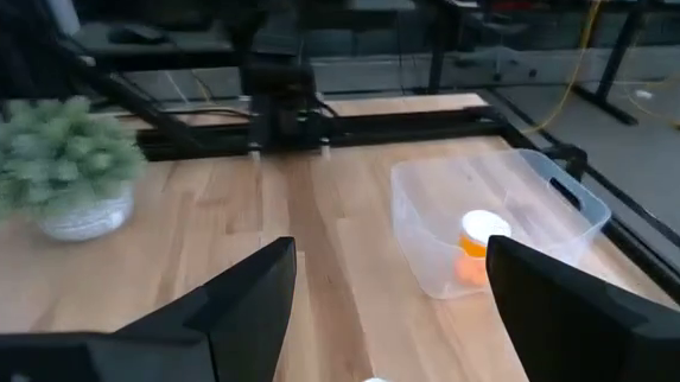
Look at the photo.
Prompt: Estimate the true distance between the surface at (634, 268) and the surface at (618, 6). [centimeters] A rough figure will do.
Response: About 255 cm

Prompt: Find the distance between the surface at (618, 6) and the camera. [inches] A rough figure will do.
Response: About 86 in

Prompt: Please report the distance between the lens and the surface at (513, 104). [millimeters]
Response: About 2799 mm

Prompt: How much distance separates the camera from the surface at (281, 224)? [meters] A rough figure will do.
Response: About 0.46 m

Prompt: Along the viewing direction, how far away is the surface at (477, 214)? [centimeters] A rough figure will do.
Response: About 37 cm

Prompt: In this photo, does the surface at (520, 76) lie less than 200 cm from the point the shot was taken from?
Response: No

